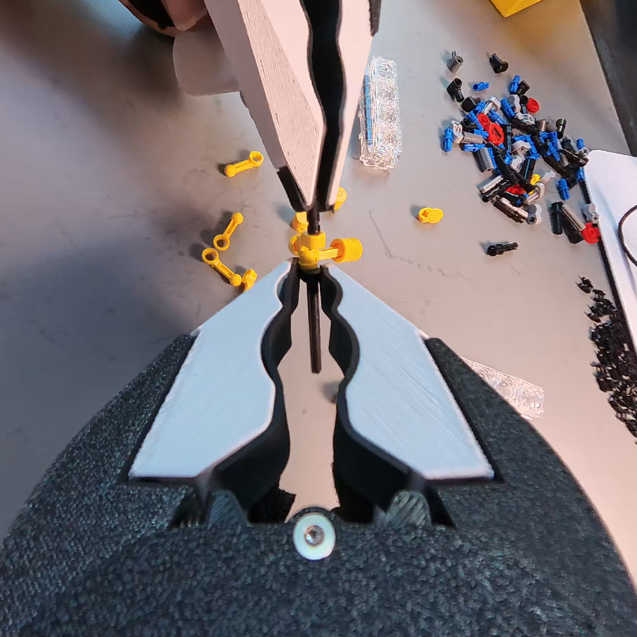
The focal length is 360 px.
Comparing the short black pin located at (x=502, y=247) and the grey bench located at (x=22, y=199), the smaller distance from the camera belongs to the grey bench.
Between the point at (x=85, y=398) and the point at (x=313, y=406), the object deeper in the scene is the point at (x=313, y=406).
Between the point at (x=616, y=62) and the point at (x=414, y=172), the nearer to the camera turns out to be the point at (x=414, y=172).
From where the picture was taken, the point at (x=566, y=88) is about 12.4 inches away.
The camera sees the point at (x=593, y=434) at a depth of 9.3 inches.
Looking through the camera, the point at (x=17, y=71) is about 6.3 inches away.
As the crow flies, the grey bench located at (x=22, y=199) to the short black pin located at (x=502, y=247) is 10.2 inches.
